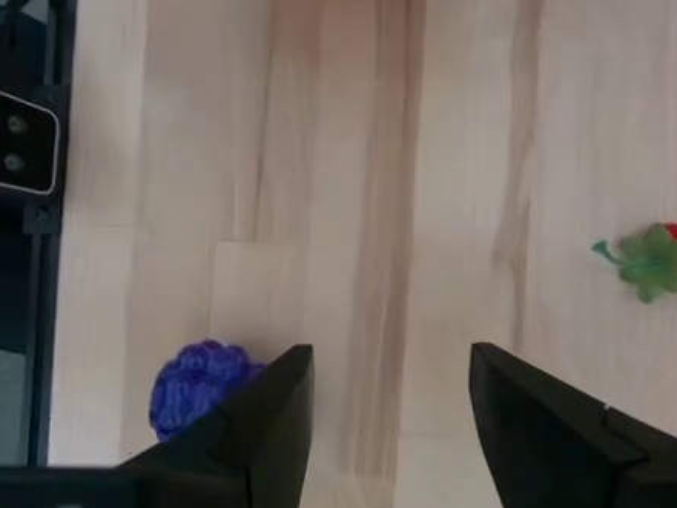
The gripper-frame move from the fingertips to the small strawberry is 10.4 cm to the right, 0.1 cm up and 6.7 cm forward.
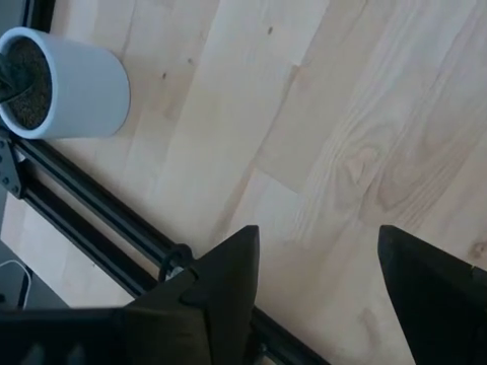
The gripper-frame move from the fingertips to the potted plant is 21.6 cm to the left, 4.6 cm up and 19.3 cm forward.
